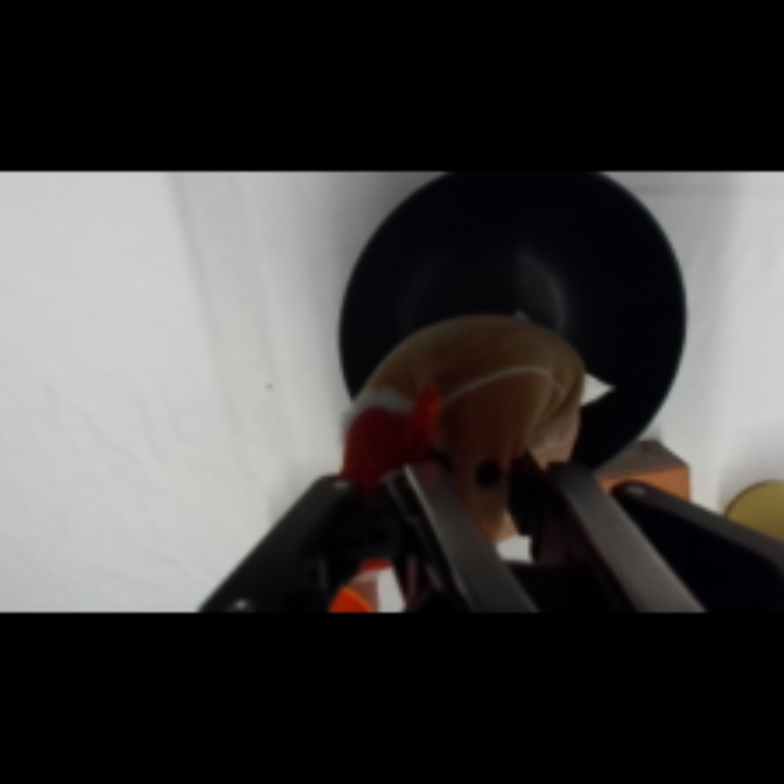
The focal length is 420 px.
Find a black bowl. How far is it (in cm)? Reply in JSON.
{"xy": [579, 253], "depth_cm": 24.9}
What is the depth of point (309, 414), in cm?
29.8
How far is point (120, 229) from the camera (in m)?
0.268
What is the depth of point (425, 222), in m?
0.231
